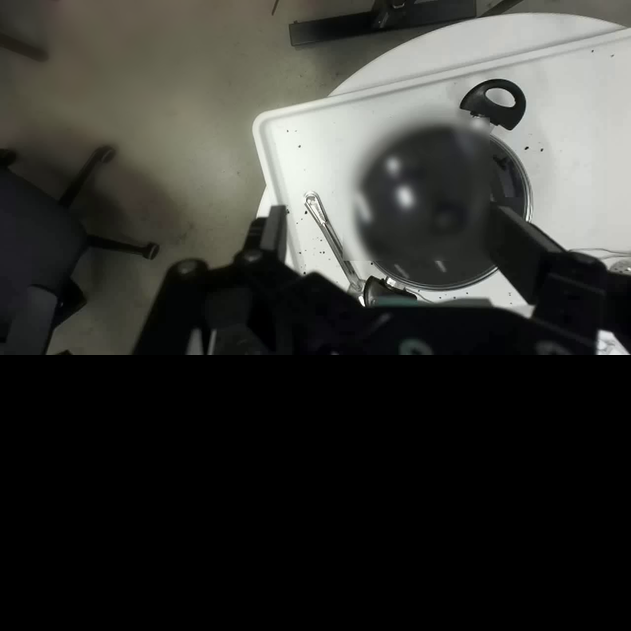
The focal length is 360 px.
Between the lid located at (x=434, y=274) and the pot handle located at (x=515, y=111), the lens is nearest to the pot handle.
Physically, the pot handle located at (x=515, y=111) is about 78 mm in length.
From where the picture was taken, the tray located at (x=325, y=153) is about 642 mm away.
